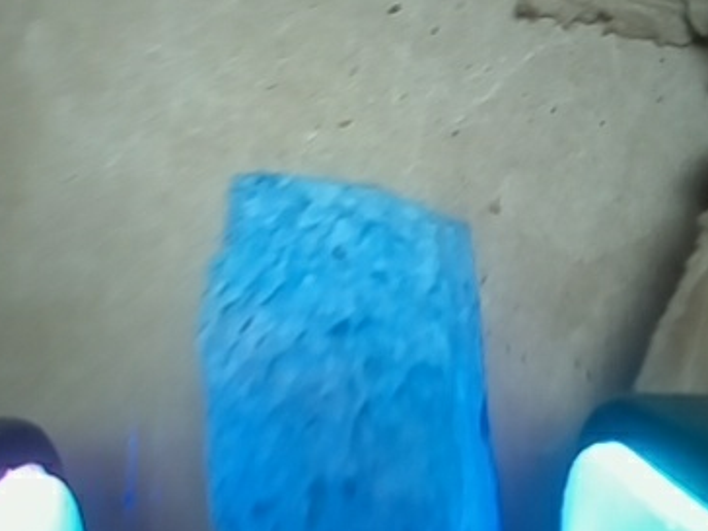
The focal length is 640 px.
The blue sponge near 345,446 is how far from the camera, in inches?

Approximately 2.3 in.

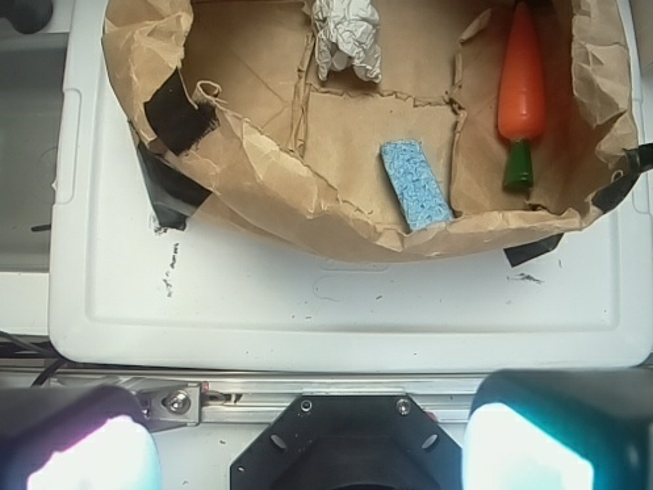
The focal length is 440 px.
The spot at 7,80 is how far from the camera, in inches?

Approximately 12.1 in.

